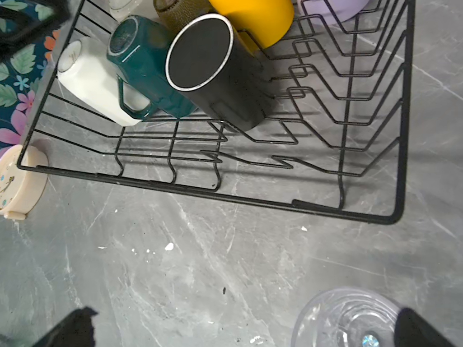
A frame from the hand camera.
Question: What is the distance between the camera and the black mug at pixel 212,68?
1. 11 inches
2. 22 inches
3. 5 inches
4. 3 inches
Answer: 1. 11 inches

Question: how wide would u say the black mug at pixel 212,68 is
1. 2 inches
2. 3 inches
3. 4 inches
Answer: 2. 3 inches

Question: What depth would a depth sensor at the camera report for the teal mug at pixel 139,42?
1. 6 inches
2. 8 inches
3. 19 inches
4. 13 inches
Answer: 4. 13 inches

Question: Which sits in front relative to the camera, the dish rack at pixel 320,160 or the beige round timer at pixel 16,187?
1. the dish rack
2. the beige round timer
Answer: 1. the dish rack

